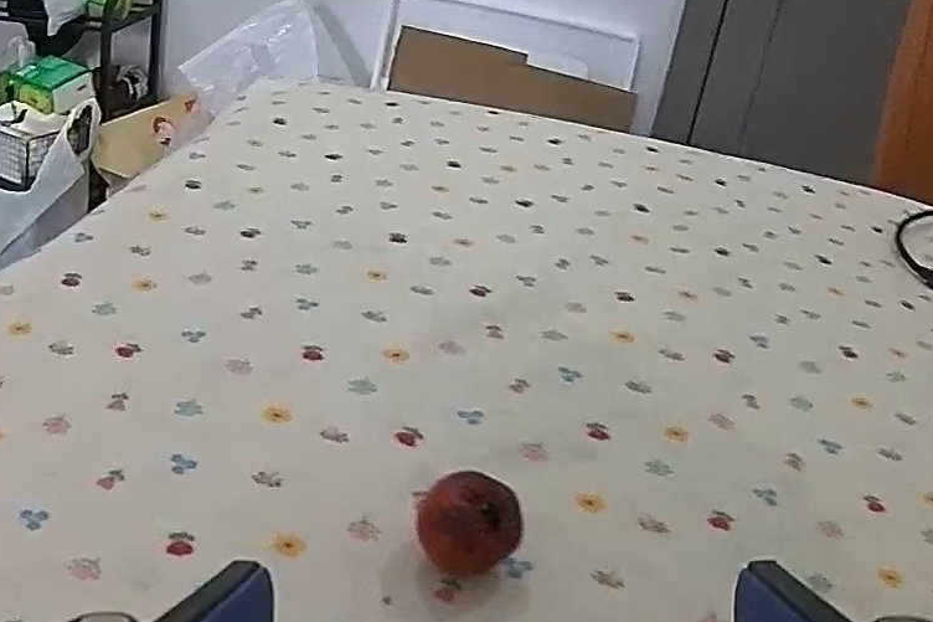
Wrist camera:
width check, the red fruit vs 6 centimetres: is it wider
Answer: Nope.
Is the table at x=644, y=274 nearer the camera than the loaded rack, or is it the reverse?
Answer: The table.
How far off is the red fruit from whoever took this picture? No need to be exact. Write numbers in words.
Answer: Twenty-one centimetres.
